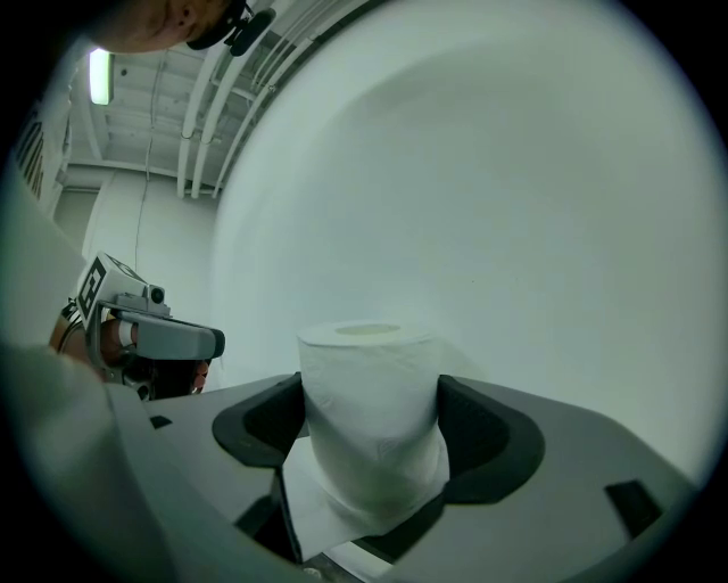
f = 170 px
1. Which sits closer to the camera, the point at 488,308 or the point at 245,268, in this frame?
the point at 488,308
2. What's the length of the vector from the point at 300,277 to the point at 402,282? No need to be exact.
17 cm
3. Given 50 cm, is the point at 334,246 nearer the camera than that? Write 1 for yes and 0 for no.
1
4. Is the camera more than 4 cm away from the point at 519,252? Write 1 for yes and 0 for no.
1
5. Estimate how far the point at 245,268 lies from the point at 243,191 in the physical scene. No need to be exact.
44 cm
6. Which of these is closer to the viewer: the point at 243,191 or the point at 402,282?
the point at 402,282
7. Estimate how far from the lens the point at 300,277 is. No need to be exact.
26 cm
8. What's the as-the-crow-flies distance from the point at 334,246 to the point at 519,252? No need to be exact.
19 cm
